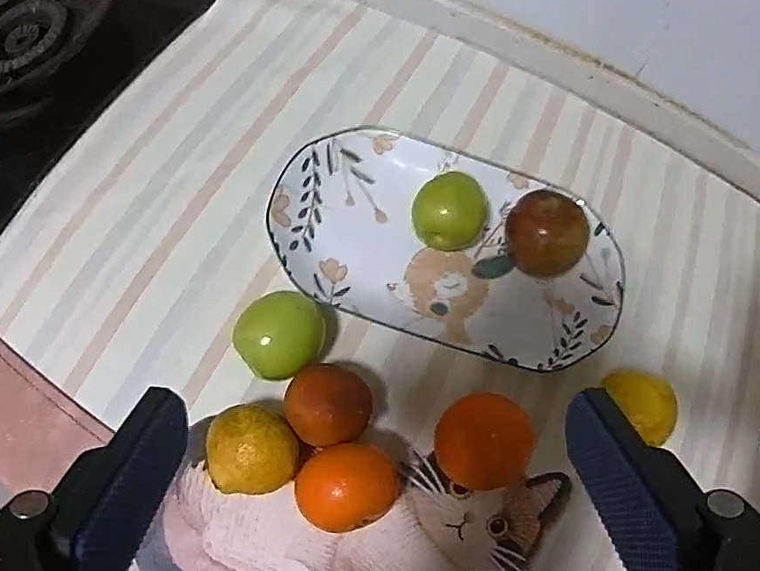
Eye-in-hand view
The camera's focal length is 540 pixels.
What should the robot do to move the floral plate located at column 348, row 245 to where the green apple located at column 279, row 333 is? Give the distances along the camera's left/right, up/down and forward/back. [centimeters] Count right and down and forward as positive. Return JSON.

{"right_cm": -3.9, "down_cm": 5.4, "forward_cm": -7.7}

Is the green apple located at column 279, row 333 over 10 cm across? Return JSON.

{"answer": false}

